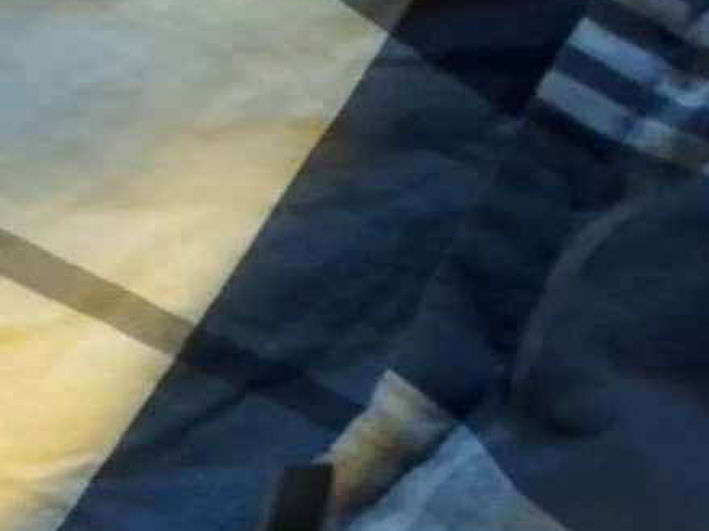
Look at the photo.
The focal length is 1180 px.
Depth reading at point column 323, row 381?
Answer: About 10.8 inches
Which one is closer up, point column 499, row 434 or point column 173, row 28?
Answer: Point column 499, row 434
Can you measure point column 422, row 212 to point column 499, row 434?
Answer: About 3.0 inches
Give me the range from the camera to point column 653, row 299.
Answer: About 7.5 inches
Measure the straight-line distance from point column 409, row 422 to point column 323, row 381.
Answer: About 2.4 inches
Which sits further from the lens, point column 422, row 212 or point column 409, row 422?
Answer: Point column 422, row 212
